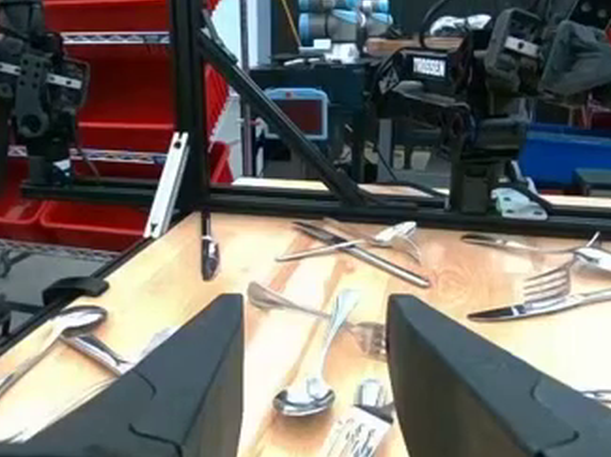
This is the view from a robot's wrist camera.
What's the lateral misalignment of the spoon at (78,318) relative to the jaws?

16.1 cm left

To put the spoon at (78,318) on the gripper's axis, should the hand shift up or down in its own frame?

down

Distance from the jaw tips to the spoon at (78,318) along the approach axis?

35.9 cm

